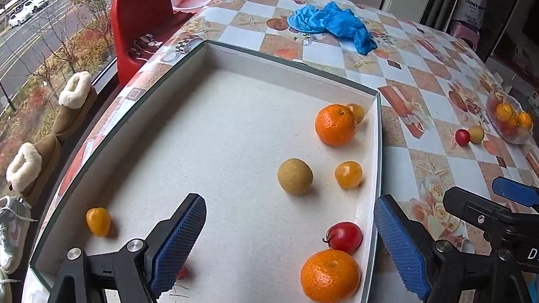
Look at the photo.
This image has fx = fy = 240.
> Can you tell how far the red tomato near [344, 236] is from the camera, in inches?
5.9 inches
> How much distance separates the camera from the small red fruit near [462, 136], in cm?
25.9 centimeters
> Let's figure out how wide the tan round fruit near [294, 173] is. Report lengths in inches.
1.1 inches
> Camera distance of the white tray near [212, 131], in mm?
212 millimeters
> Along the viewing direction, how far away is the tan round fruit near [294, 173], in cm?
17.1 centimeters
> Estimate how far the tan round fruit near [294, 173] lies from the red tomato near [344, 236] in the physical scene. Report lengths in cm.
5.7 centimeters
